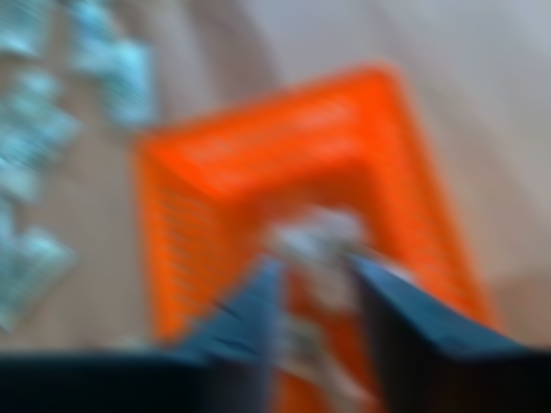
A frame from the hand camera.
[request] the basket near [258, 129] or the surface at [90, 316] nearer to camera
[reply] The nearer one is the basket near [258, 129].
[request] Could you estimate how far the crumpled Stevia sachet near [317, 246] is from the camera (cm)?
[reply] Approximately 16.7 centimeters.
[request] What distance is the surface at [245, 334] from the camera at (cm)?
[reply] Depth: 6.4 centimeters.
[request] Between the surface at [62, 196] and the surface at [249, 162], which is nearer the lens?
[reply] It looks like the surface at [249, 162] is nearer.
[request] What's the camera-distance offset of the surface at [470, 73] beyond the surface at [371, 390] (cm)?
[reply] The gap is 3.2 centimeters.
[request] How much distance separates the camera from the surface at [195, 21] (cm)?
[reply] Around 24.7 centimeters.
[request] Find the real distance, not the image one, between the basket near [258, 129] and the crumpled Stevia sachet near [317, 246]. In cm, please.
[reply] Around 5.8 centimeters.
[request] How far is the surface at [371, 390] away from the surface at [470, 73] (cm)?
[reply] roughly 17.0 centimeters
